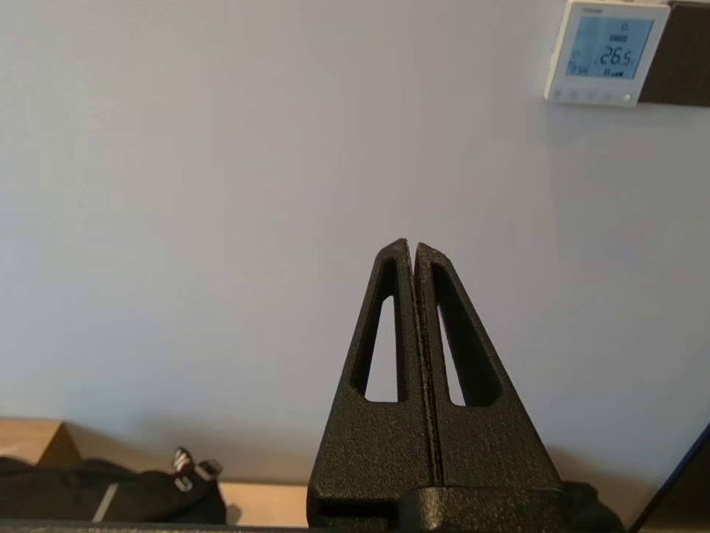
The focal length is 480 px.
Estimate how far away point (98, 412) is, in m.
0.739
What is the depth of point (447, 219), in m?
0.541
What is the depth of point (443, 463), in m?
0.071
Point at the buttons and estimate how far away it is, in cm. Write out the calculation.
Pixel: (591, 95)
Edges: (550, 93), (637, 98)
Size in pixels = sqrt((637 - 550)**2 + (98 - 93)**2) = 87 px
Actual size ~ 8.2 cm
Distance from the camera = focal length * actual size / size in pixels = 480 * 8.2 / 87 = 45.2 cm
